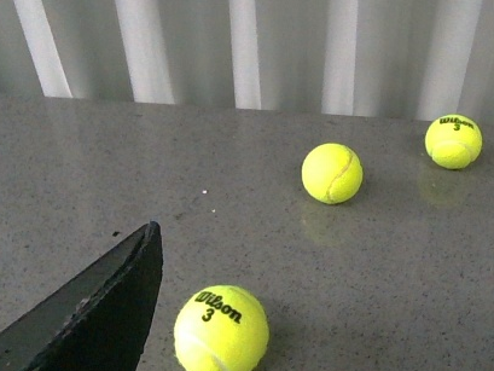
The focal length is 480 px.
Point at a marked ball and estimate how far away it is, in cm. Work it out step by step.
Pixel: (452, 140)
Endpoints: (425, 141), (482, 141)
Size in pixels = 482 - 425 = 57 px
Real size ≈ 6.9 cm
Depth = focal length · real size / size in pixels = 480 · 6.9 / 57 = 58.1 cm
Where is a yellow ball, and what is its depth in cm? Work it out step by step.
Pixel: (221, 325)
Endpoints: (174, 334), (268, 334)
Size in pixels = 268 - 174 = 94 px
Real size ≈ 6.6 cm
Depth = focal length · real size / size in pixels = 480 · 6.6 / 94 = 33.7 cm
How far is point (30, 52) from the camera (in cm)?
70.0
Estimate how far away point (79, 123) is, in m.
0.667
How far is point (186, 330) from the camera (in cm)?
32.5
